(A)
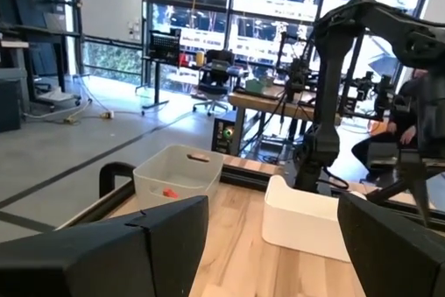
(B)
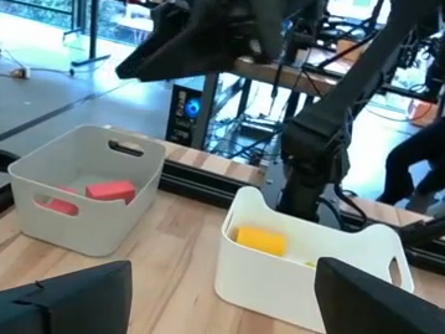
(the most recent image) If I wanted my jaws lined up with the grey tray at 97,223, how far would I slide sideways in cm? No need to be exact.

left: 11

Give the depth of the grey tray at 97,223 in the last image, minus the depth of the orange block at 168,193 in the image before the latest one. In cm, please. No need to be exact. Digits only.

-8

